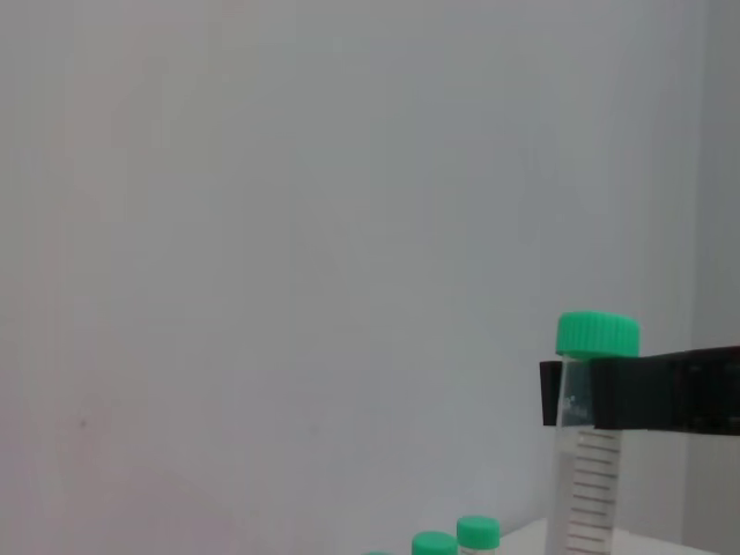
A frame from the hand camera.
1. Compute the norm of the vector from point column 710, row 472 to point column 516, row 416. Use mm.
Around 411 mm
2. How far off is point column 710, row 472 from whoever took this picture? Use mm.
Around 889 mm
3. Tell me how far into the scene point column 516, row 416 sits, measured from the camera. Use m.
Around 0.632 m
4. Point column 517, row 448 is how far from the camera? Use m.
Around 0.636 m
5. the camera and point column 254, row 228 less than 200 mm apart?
No
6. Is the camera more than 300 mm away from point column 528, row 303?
Yes
